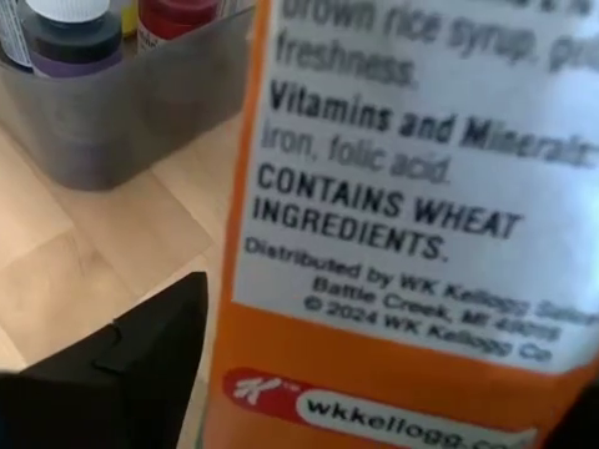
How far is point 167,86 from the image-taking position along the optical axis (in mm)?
164

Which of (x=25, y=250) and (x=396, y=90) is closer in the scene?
(x=396, y=90)

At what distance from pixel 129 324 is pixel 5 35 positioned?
20.4cm

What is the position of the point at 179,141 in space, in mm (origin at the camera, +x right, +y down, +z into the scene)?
(-65, -45, 214)

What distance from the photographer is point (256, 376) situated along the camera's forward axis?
0.06 m

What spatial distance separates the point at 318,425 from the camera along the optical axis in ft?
0.20

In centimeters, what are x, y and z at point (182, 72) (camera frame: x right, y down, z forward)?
(-4.9, -6.3, 16.4)

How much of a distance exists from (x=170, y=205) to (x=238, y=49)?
84 mm

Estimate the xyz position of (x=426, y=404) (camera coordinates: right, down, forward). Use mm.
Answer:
(17, 25, 57)

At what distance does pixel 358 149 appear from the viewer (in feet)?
0.15

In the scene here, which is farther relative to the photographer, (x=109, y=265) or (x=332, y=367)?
(x=109, y=265)

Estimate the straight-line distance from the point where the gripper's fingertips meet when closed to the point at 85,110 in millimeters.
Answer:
103

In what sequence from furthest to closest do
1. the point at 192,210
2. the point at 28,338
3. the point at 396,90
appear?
the point at 192,210
the point at 28,338
the point at 396,90

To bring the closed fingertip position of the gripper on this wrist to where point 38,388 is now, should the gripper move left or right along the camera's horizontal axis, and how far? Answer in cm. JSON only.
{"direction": "left", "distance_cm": 2.8}

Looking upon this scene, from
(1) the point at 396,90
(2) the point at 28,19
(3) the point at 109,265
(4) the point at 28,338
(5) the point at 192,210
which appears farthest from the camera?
(5) the point at 192,210

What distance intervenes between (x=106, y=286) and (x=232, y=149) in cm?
10.4

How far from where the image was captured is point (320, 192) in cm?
4.9

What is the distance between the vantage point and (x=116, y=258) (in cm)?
18.4

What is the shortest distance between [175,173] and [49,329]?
9.7 cm

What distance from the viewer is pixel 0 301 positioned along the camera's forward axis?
16.0cm

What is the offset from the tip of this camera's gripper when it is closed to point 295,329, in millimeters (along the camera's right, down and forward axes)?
(-3, -4, -54)

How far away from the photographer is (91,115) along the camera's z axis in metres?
0.14

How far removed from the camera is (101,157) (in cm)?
17.0

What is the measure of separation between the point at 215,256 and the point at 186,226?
0.02 metres

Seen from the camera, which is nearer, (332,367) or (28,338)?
(332,367)

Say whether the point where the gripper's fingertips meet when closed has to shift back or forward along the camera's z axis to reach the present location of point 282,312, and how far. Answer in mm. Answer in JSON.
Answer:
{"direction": "back", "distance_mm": 54}

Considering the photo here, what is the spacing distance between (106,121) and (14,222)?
2.86 inches
